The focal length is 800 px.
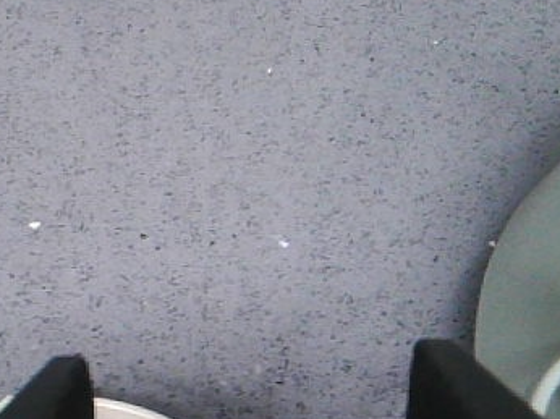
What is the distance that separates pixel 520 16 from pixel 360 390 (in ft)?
0.772

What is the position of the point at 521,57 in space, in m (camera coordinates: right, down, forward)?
(0.129, -0.081, 0.436)

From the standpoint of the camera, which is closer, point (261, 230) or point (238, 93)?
point (261, 230)

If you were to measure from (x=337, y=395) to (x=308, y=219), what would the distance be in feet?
0.274

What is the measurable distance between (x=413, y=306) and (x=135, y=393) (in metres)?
0.127

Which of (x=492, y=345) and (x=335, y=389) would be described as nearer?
(x=492, y=345)

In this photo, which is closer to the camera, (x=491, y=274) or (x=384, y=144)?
(x=491, y=274)

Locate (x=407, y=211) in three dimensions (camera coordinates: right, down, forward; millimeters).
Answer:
(60, 1, 384)

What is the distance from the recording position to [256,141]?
39.4 cm

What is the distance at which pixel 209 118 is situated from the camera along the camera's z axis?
39.7cm

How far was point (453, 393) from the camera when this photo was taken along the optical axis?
0.330 ft

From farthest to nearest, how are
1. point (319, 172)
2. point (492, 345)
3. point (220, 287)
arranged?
1. point (319, 172)
2. point (220, 287)
3. point (492, 345)

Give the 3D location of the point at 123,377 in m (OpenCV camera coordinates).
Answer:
(-0.064, 0.069, 0.329)

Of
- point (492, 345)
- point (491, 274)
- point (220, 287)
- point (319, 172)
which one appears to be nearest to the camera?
point (492, 345)

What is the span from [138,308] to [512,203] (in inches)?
7.24

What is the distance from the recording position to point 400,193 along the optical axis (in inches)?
15.29

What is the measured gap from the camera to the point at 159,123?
15.45 inches

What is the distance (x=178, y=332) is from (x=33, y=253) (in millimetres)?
74

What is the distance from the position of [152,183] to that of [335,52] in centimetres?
12.4

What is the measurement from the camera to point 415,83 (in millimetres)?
421

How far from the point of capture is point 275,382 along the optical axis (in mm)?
336

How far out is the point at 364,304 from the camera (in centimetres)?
35.8

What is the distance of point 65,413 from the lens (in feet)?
0.333
